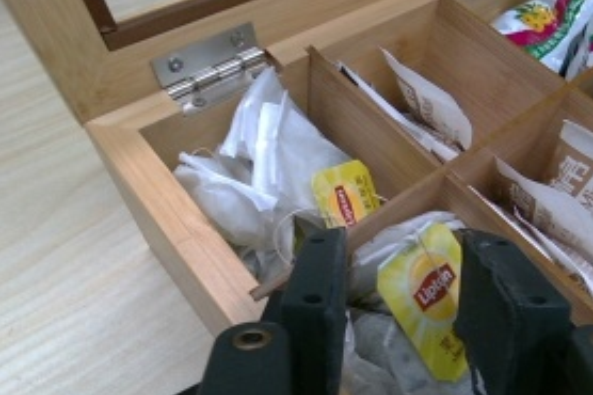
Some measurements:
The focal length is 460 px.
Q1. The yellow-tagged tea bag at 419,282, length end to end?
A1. 2.9 cm

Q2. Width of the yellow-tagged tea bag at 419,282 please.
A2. 1.5 cm

